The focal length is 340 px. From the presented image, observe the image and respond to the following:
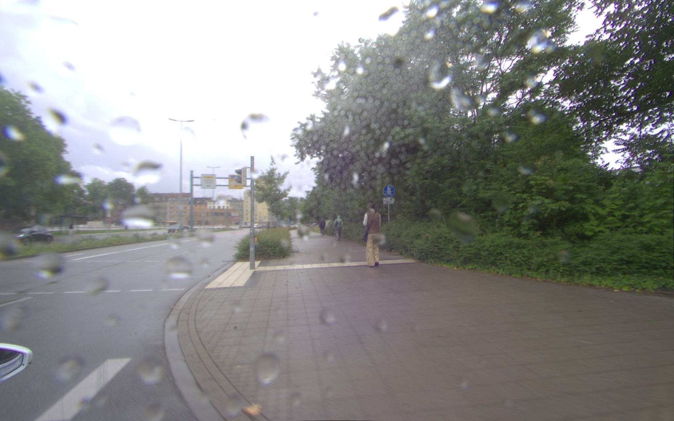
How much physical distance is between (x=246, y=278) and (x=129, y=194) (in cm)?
7801

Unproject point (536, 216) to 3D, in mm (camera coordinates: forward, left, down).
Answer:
(8286, -4784, -9)

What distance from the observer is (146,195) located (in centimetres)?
7736

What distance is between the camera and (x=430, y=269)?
989 centimetres

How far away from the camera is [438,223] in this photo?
40.1ft

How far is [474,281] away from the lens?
7688 mm

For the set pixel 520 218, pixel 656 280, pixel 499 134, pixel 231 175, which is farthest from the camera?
pixel 231 175

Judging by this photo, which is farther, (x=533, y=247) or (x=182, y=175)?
(x=182, y=175)

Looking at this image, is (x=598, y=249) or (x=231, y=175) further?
(x=231, y=175)

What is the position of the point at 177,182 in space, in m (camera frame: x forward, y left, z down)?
(41.55, 19.25, -3.98)

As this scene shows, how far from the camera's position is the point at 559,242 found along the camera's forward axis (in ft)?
25.5

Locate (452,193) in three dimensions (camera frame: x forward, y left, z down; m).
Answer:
(11.88, -3.97, -0.78)

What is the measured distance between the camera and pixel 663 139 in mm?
10165

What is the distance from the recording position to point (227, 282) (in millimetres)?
8541

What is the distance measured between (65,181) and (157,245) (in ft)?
122

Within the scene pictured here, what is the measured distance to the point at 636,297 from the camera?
626 centimetres

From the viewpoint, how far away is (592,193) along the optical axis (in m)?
8.18

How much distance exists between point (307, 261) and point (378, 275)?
4143mm

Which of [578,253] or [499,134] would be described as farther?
[499,134]

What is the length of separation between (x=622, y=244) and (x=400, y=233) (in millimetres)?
7688

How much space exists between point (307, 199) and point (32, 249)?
61773 mm

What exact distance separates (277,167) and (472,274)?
17798mm

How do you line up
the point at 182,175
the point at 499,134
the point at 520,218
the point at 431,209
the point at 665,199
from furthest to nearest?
the point at 182,175, the point at 431,209, the point at 499,134, the point at 520,218, the point at 665,199
